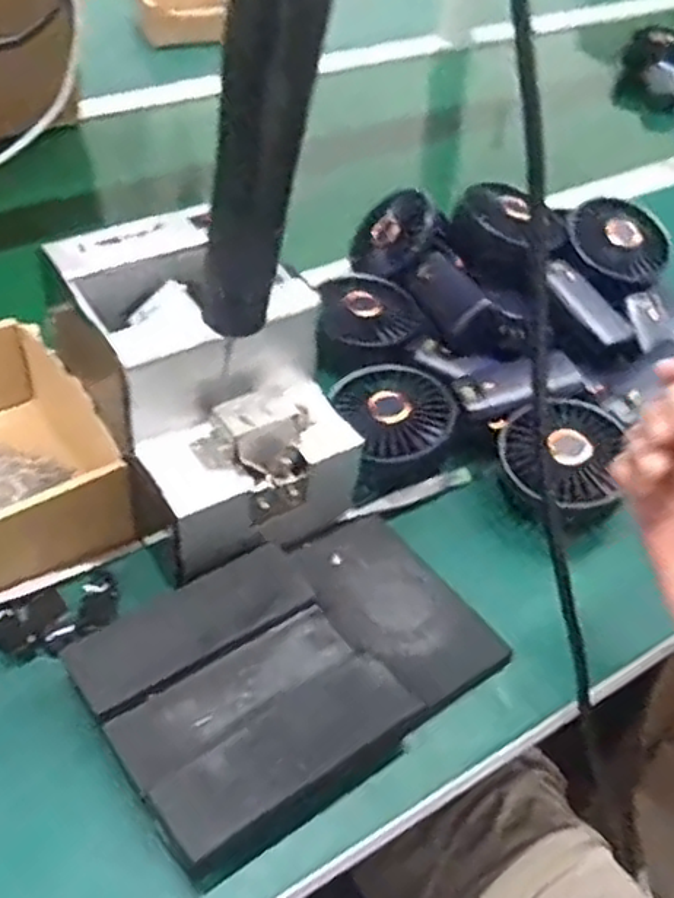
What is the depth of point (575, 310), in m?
0.667
